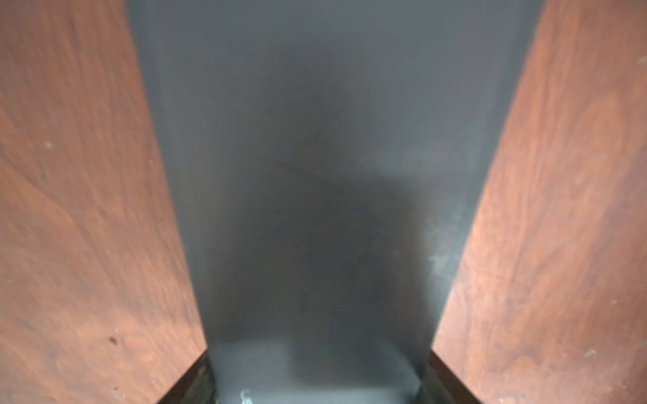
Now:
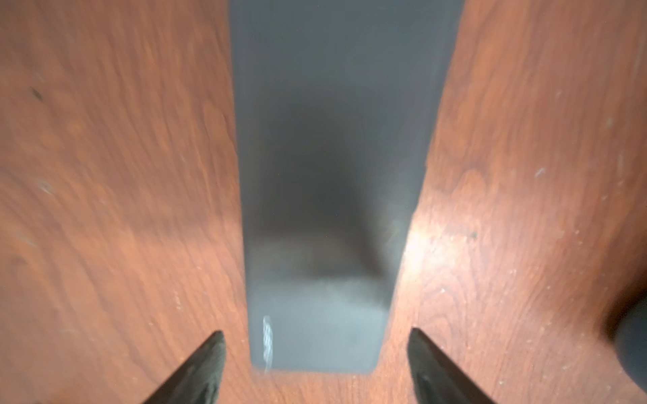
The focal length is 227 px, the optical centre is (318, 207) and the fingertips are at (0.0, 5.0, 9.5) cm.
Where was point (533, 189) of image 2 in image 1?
[583, 364]
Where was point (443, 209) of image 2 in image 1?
[494, 383]
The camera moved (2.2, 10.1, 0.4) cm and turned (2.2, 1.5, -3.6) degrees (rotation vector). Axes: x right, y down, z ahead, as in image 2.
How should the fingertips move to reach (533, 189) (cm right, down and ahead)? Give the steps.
Match in image 1: (583, 364)
Lens distortion: small
Corrected for the turn = (583, 364) rotated by (-2.2, -1.5, 3.6) degrees = (566, 389)
Parallax in y = 389 - 189 = 200 px
Pixels from centre = 389 - 207 = 182 px
Depth = (focal length · move down - pixels from centre · move ahead) / parallax = (227 · 10.1 - 182 · 0.4) / 200 = (2292.7 - 72.8) / 200 = 2219.9 / 200 = 11.1 cm
Right of the camera = (x - centre x) · depth / focal length = (533 - 318) · 11.1 / 227 = 10.5 cm
Down from the camera = (y - centre y) · depth / focal length = (189 - 207) · 11.1 / 227 = -0.9 cm
From the fingertips = (right, down, depth) - fingertips = (10.5, -0.9, 11.1) - (0.0, 5.0, 9.5) = (10.5, -5.9, 1.6) cm
Between the fingers? no
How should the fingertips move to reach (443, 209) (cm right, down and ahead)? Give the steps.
Match in image 1: (494, 383)
Lens distortion: small
Corrected for the turn = (494, 383) rotated by (-2.2, -1.5, 3.6) degrees = (478, 405)
Parallax in y = 405 - 209 = 196 px
Pixels from centre = 405 - 207 = 198 px
Depth = (focal length · move down - pixels from centre · move ahead) / parallax = (227 · 10.1 - 198 · 0.4) / 196 = (2292.7 - 79.2) / 196 = 2213.5 / 196 = 11.3 cm
Right of the camera = (x - centre x) · depth / focal length = (443 - 318) · 11.3 / 227 = 6.2 cm
Down from the camera = (y - centre y) · depth / focal length = (209 - 207) · 11.3 / 227 = 0.1 cm
From the fingertips = (right, down, depth) - fingertips = (6.2, 0.1, 11.3) - (0.0, 5.0, 9.5) = (6.2, -4.9, 1.8) cm
Between the fingers? no
